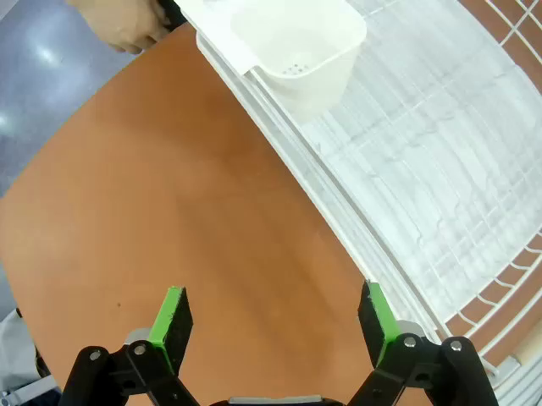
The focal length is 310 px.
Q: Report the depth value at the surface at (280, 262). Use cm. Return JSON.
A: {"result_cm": 29.5}
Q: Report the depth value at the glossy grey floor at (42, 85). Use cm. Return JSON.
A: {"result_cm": 126.4}
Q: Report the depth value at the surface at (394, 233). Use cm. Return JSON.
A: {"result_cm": 28.2}
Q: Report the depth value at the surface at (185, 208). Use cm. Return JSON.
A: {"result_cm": 31.2}
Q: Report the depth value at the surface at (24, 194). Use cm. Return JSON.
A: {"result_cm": 34.5}
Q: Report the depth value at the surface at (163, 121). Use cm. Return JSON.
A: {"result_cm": 32.6}
